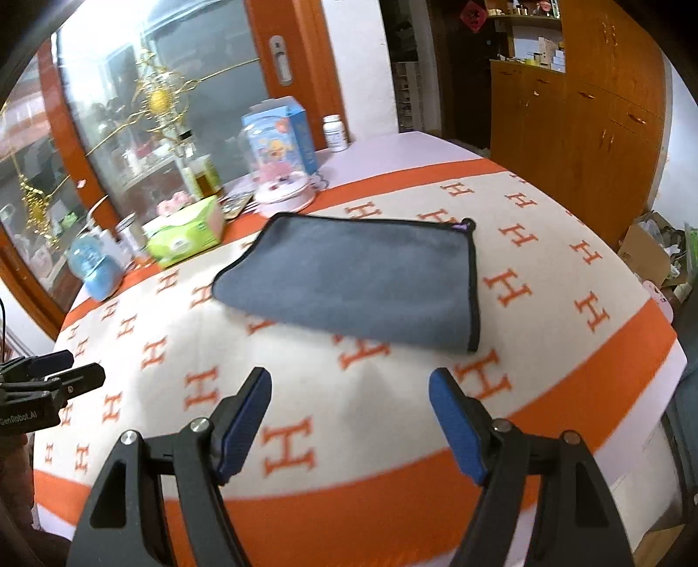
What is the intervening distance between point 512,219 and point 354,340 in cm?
30.4

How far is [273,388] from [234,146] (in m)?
0.723

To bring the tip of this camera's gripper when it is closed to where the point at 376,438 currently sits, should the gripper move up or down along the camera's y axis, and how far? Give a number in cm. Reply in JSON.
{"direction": "down", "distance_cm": 7.1}

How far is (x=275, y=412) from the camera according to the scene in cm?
21.4

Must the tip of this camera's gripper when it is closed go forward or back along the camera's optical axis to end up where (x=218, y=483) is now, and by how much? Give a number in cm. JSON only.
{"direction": "back", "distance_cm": 7.2}

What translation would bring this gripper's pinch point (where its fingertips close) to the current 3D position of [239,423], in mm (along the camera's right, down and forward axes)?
(-38, 5, -52)

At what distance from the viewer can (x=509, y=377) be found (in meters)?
0.196

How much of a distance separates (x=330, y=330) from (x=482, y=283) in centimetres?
17.2

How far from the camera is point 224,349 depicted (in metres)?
0.269

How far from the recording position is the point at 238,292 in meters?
0.289

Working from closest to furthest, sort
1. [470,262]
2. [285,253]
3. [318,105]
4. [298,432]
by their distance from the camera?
[298,432] → [470,262] → [285,253] → [318,105]

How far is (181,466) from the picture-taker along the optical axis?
5.2 centimetres

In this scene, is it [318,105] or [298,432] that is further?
[318,105]

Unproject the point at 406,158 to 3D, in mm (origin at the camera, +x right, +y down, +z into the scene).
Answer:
(127, -317, 533)

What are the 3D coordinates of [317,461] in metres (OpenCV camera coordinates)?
(-0.025, 0.127, 0.181)

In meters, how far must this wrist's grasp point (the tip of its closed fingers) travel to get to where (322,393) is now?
0.105

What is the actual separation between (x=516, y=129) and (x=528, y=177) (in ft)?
1.238

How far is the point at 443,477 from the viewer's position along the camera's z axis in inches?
6.18

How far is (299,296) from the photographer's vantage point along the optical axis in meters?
0.279

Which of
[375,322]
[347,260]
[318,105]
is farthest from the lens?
[318,105]

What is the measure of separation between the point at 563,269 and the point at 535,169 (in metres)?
1.798

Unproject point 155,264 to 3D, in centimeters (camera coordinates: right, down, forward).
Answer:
(-38.8, -7.0, 43.0)

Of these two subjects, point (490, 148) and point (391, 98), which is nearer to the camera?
point (391, 98)

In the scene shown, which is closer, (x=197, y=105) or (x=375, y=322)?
(x=375, y=322)

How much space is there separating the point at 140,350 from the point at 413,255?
0.389m

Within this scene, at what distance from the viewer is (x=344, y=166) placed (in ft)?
1.790

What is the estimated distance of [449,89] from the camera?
6.997 ft
